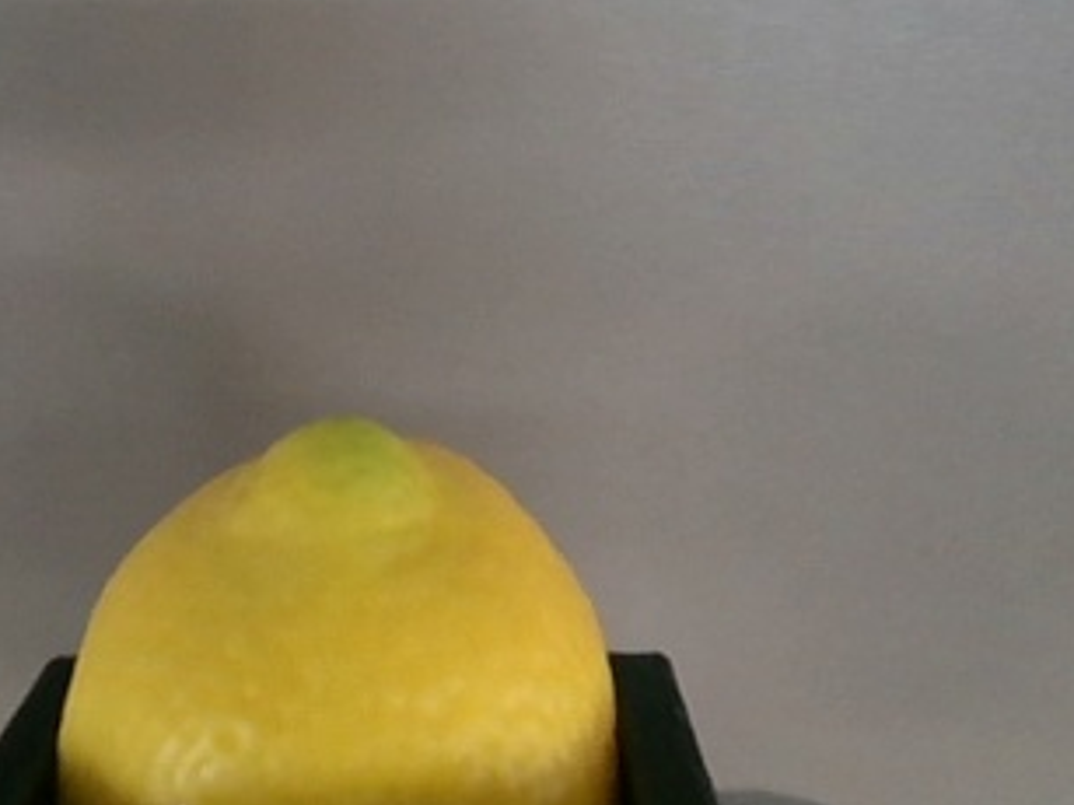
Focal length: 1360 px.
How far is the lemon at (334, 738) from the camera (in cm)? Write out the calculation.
Real span ≈ 5.3 cm
Endpoints: (61, 738), (610, 738)
Apparent span = 610 − 61 = 549 px
Depth = focal length × real span / apparent span = 1360 × 5.3 / 549 = 13.1 cm
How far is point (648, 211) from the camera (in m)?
0.256
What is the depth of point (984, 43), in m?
0.247
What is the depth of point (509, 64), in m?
0.251
